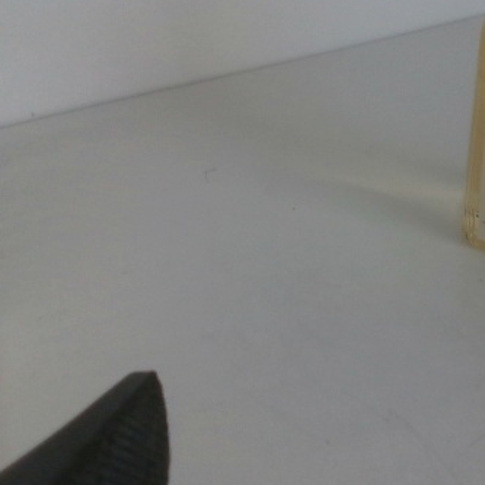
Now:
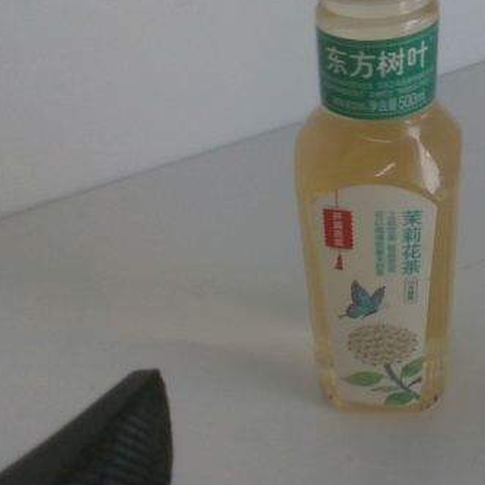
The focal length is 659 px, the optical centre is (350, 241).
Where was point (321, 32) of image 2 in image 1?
out of view
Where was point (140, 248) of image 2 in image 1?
[321, 113]
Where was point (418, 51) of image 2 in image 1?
out of view
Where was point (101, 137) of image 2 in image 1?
[293, 18]
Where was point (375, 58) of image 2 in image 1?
out of view
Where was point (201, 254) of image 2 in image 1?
[370, 123]
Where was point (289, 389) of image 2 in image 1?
[436, 230]
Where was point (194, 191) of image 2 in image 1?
[364, 72]
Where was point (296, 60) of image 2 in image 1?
out of view
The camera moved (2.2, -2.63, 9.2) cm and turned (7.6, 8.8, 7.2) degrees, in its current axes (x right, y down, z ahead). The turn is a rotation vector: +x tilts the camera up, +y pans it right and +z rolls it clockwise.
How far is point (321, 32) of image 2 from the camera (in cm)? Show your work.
Match in image 1: out of view, so can't triangulate
Estimated depth ≈ 20.7 cm
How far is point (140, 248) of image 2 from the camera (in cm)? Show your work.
Match in image 1: (321, 113)
Lens distortion: small
Corrected for the turn = (321, 113) rotated by (-7.6, -8.8, -7.2) degrees = (209, 211)
Disparity in x = 209 − 140 = 69 px
Pixels from centre = 209 − 350 = -141 px
Depth = (focal length × move right − pixels from centre × move ahead) ÷ disparity = (659 × 2.2 − (-141) × 9.2) ÷ 69 = (1449.8 − (-1297.2)) ÷ 69 = 2747 ÷ 69 = 39.8 cm
